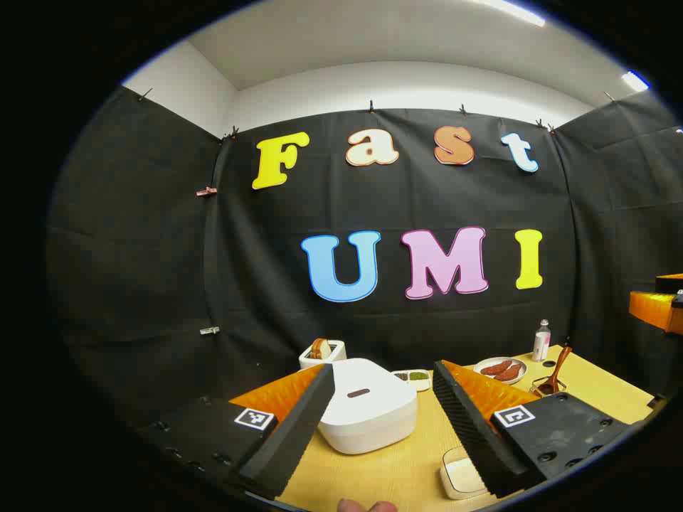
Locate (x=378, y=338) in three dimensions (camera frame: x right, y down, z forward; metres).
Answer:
(0.143, 0.387, 0.876)

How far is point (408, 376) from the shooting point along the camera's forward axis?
0.72 metres

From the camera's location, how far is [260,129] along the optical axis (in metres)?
1.07

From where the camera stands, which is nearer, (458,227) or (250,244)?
(458,227)

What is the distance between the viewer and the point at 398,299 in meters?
0.88

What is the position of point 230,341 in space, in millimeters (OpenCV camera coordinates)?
(-561, 463, 951)

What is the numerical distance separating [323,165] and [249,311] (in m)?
0.84

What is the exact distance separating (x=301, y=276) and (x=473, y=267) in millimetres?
722

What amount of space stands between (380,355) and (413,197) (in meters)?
0.78

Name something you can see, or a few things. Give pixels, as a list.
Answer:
- lid button (358, 392)
- bench (390, 476)

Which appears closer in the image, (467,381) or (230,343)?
(467,381)

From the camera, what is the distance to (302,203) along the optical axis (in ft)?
3.21

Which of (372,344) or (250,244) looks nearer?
(372,344)

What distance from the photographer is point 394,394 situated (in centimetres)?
39.2

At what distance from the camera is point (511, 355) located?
2.373 feet

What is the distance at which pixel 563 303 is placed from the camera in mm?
684

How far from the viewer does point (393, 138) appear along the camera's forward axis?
3.053 feet

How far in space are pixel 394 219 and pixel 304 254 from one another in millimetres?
410
